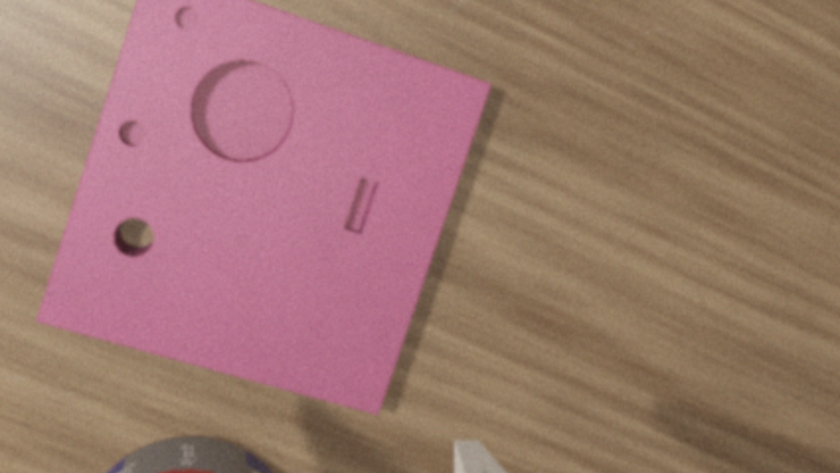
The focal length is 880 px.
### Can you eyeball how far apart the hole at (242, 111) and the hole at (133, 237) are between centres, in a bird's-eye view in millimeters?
53 mm

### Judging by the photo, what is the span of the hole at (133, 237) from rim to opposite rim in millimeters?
13 mm

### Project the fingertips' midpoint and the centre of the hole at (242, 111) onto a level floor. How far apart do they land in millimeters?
53 mm

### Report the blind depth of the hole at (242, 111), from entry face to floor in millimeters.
10 mm

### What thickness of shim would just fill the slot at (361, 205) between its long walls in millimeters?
6 mm

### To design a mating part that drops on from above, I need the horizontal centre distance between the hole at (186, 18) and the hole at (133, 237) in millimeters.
71 mm

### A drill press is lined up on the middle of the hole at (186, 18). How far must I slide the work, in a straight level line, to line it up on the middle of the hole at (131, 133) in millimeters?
40 mm

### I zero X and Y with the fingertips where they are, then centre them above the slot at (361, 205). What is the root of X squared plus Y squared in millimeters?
51 mm

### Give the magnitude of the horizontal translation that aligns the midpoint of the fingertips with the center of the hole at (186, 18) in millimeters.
82 mm

